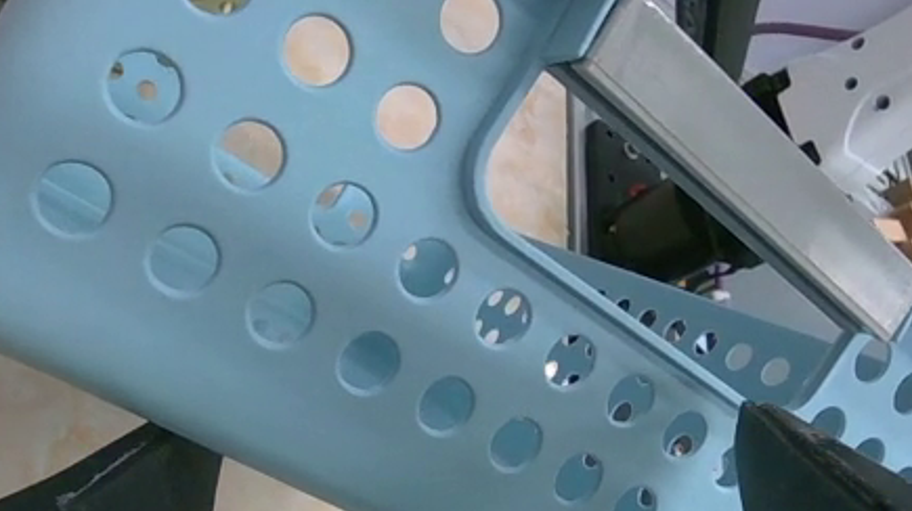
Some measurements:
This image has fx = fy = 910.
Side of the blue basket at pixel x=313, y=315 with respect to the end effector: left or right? left
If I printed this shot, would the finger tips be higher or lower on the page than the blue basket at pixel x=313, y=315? lower
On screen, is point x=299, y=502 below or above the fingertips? below
